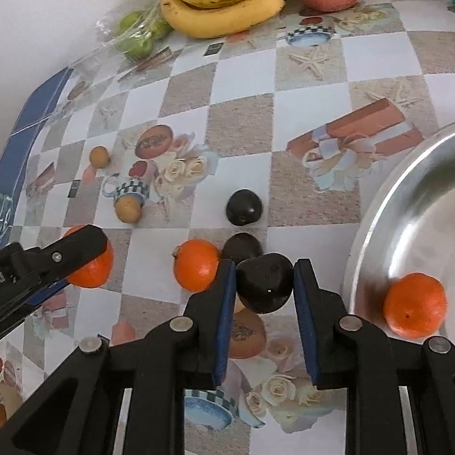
- Pick the orange at column 414, row 303 as your reference: is the small dark fruit at column 244, row 205 to the left or to the right in the frame?
= left
- Is the small dark fruit at column 244, row 205 more than 10 millimetres wide? Write 1 for yes and 0 for no.
= 1
- Judging by the image, which way, down or up, should the orange at column 414, row 303 go to reach the small dark fruit at column 244, row 205?
= up
- Depth from the camera, the orange at column 414, row 303 as reference: is the small dark fruit at column 244, row 205 farther or closer?
= farther
